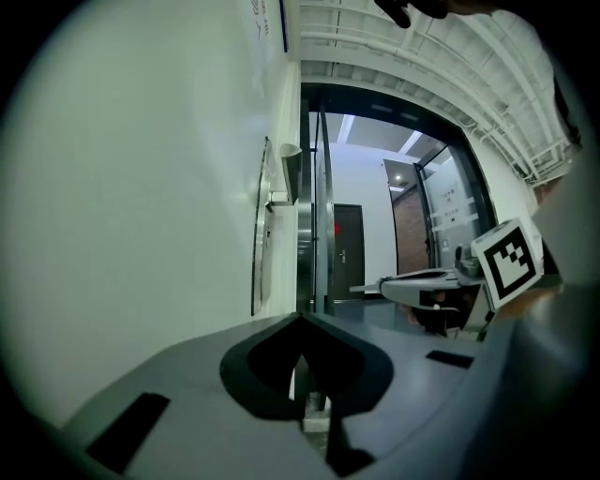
Q: Find the distance between the plate near (263,225) and the camera. No need to be exact.
A: 23 centimetres.
Q: Tell which is farther away: the point at (289,222) or the point at (236,305).
A: The point at (289,222).
Q: the camera and the point at (289,121) less than 20 centimetres apart?
A: No.
Q: How far into the scene is the point at (172,307), counting from the camera? No need to be exact.
A: 7 centimetres.
Q: what depth is the point at (183,315) at
No need to be exact.
A: 7 centimetres.
